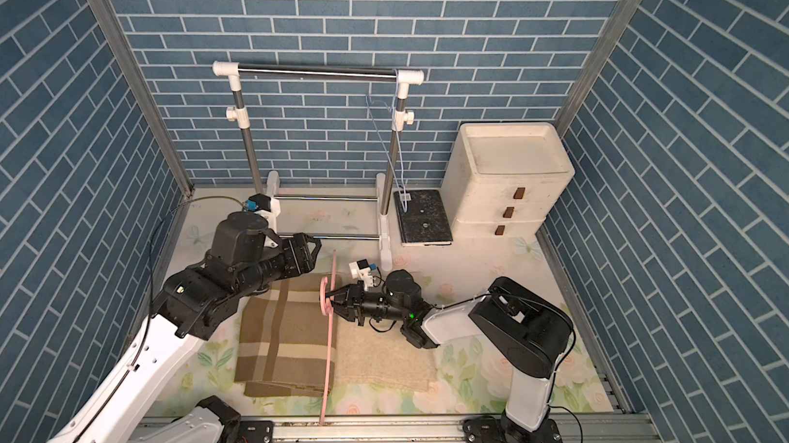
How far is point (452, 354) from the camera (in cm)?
87.4
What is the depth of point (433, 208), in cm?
114.9
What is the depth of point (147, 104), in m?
0.99
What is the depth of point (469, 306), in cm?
58.4
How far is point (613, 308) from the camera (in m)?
0.88
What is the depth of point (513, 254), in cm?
107.0
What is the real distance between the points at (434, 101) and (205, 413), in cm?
92.9
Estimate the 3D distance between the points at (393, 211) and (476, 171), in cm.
32.4
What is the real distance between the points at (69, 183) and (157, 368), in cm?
53.4
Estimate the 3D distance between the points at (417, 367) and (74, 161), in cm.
87.5
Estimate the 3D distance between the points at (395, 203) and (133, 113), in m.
0.81
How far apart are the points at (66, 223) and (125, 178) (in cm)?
22.5
